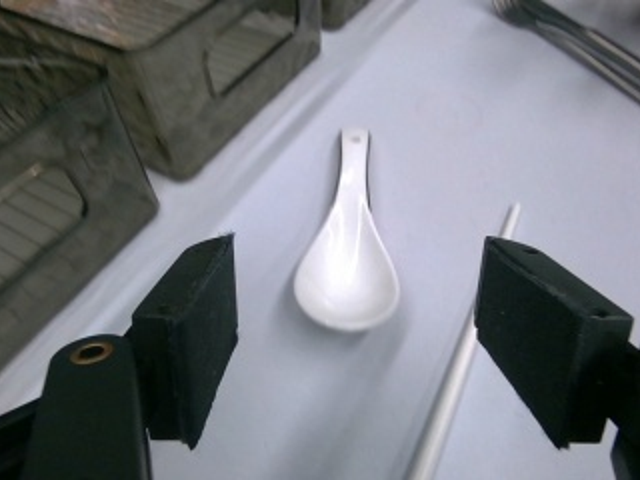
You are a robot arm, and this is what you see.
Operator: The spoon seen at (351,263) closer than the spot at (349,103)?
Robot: Yes.
